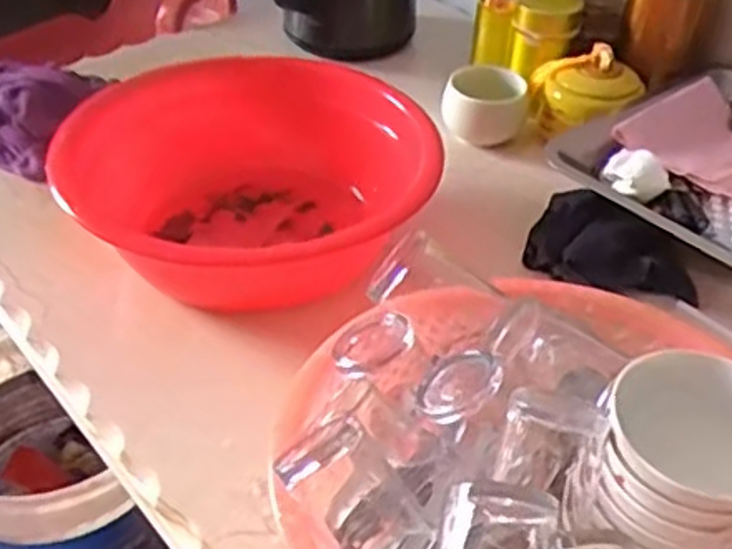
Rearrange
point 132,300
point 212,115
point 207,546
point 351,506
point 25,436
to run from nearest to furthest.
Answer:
point 351,506 → point 207,546 → point 132,300 → point 212,115 → point 25,436

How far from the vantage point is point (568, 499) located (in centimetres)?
49.8

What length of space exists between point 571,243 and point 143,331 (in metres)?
0.346

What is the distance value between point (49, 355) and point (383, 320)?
287 mm

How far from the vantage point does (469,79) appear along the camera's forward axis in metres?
0.884

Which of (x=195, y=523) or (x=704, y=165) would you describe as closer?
(x=195, y=523)

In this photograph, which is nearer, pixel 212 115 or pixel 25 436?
pixel 212 115

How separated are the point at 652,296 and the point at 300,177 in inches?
12.57

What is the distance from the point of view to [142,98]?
78.3 cm

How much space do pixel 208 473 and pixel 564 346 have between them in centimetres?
24.1

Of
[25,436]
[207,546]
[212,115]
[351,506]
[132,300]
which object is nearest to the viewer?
[351,506]

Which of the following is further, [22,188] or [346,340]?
[22,188]

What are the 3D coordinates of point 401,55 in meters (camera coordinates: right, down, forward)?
(0.042, -0.258, 1.098)

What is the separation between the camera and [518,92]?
35.35 inches

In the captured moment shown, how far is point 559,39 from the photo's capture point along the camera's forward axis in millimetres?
930

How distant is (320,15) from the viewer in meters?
0.998

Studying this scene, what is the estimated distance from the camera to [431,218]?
87.5 centimetres

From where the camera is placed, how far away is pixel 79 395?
641mm

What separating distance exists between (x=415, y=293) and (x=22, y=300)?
0.318 meters

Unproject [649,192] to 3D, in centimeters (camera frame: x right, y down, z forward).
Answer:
(23.0, -6.7, 76.3)

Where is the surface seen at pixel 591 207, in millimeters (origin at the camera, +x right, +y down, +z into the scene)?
(186, -56, 774)

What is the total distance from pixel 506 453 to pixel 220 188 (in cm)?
42.8

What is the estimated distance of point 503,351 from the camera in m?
0.536
